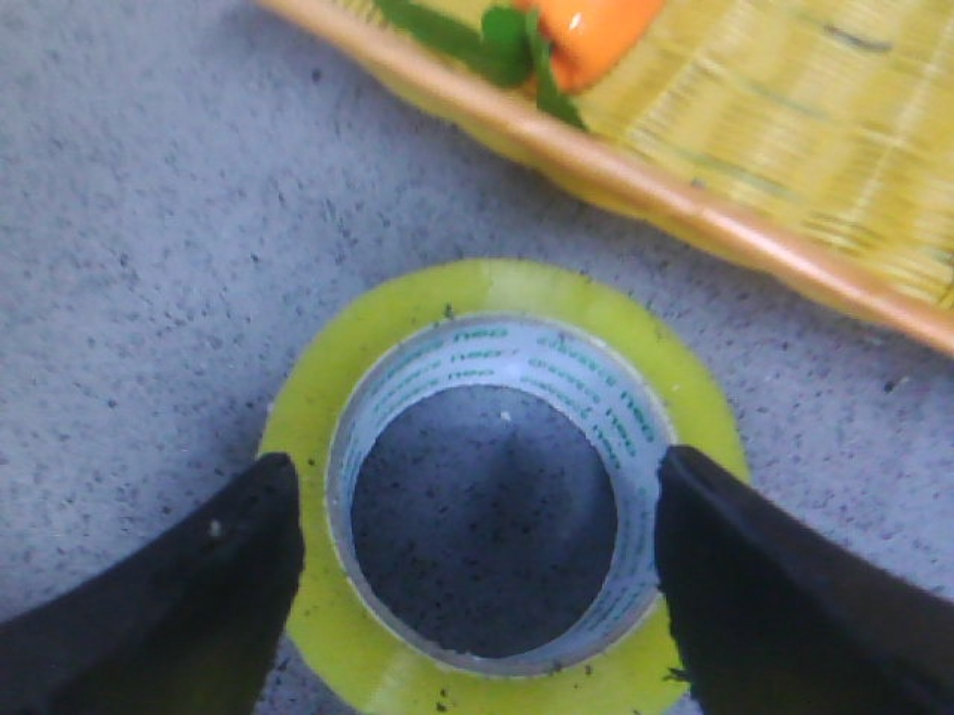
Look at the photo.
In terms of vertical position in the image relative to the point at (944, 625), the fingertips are further up.
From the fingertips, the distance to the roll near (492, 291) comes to 7 centimeters.
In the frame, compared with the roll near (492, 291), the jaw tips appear lower.
